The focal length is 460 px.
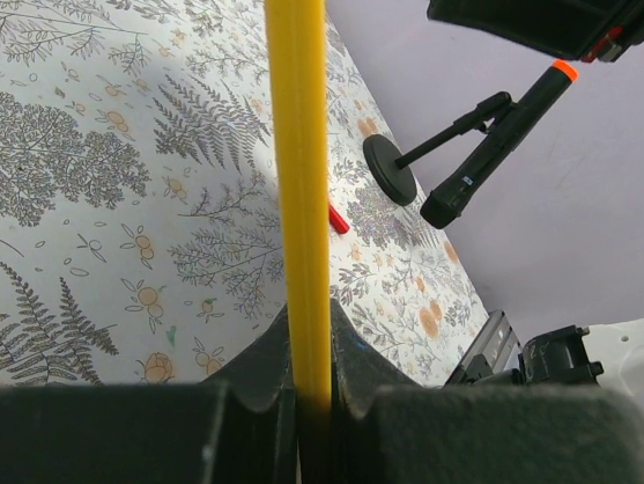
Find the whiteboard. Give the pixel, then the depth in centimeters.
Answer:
(208, 219), 33.9 centimeters

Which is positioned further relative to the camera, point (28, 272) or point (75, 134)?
point (75, 134)

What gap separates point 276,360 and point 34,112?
258mm

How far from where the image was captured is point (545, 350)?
1.562 feet

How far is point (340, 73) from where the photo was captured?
71.6 centimetres

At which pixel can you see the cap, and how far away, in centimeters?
[337, 217], 47.3 centimeters

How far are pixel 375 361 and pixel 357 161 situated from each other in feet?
1.76

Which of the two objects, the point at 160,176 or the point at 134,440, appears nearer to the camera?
the point at 134,440

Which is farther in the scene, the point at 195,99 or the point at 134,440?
the point at 195,99

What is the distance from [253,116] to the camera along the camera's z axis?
457 millimetres

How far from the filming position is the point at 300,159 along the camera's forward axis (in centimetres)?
5.3

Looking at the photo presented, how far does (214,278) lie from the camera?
0.32m

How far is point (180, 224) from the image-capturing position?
31.6 cm

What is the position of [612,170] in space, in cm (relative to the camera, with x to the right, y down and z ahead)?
(43.3, -10.6, 67.4)

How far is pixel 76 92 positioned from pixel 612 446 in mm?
341

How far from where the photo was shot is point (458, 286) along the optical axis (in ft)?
2.27

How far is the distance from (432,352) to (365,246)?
148 mm

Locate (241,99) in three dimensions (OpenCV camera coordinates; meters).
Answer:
(-0.080, -0.141, 0.451)

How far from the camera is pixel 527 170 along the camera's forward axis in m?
0.73
